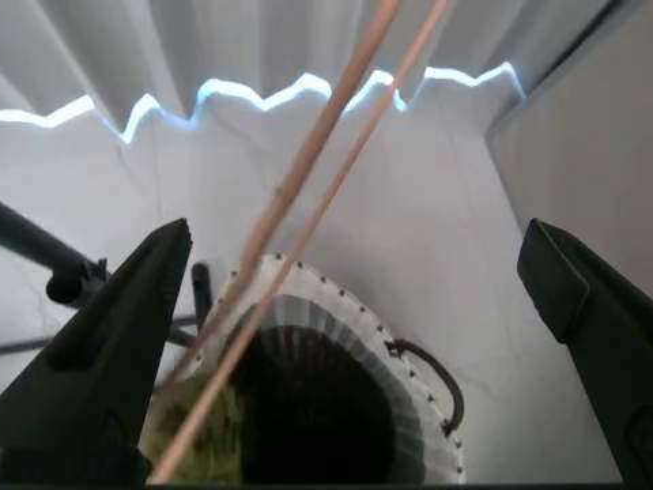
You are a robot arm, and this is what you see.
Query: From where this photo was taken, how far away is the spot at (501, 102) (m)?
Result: 1.317 metres
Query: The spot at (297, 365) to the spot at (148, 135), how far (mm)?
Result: 709 millimetres
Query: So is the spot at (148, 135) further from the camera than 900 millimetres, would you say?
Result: yes
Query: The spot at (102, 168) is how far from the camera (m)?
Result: 1.118 metres
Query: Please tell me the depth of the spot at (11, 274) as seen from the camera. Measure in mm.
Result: 1024 millimetres
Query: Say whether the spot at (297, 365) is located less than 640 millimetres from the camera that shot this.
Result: no
